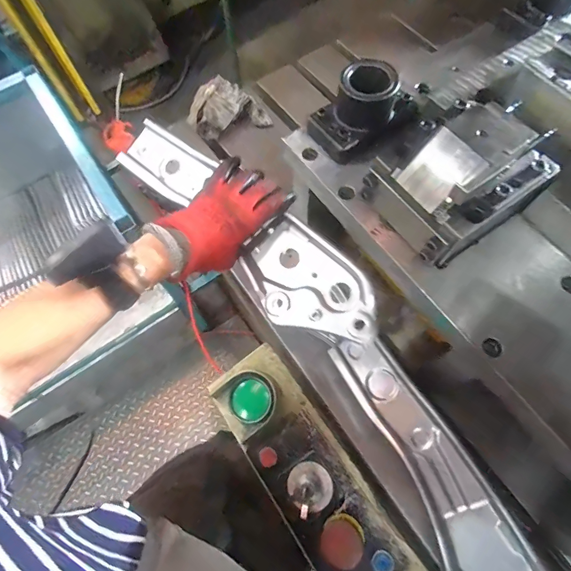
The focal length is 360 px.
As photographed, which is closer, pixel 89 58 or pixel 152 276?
pixel 152 276

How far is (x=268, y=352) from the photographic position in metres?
0.63

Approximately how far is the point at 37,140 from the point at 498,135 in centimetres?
130.0

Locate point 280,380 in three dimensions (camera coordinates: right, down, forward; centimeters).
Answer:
(-0.9, 16.1, 61.4)

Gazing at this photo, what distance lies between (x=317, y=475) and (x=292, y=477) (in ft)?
0.13

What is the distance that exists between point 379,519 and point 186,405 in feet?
3.15

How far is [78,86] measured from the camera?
73.4cm

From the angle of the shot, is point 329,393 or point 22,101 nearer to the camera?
point 329,393

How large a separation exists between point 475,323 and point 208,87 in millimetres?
703

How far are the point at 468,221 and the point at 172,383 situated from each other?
1.25 metres

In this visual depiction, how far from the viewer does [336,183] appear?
0.47 metres

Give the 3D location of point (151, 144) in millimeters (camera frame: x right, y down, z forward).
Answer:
(-199, -210, 538)

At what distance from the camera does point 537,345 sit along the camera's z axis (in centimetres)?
40.0

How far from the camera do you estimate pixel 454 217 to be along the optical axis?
36.6cm

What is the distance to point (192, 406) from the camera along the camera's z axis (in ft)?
4.36

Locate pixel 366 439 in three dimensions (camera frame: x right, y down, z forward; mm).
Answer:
(129, 245, 579)

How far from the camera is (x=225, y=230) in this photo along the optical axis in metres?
0.40

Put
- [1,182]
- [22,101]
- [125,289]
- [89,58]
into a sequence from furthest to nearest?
[89,58], [1,182], [22,101], [125,289]

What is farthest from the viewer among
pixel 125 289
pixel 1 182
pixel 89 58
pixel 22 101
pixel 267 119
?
pixel 89 58

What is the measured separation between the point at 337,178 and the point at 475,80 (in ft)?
0.68

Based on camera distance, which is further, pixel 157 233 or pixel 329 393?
pixel 329 393

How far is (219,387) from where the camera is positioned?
0.60m

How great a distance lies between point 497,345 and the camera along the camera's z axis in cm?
37.9
